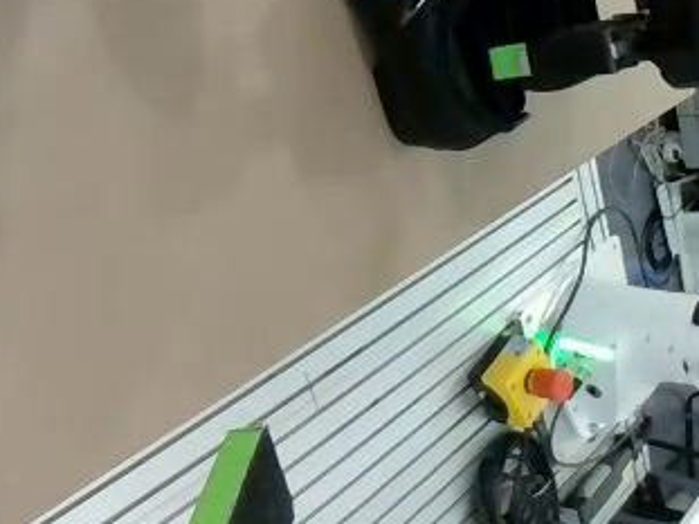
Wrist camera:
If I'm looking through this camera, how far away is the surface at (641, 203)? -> approximately 2.707 m
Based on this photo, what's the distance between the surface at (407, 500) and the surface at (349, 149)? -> approximately 0.443 m
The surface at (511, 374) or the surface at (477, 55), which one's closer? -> the surface at (477, 55)
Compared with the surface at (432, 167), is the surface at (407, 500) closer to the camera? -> no
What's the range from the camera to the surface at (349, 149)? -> approximately 0.595 m
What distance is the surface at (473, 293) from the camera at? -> approximately 0.910 m
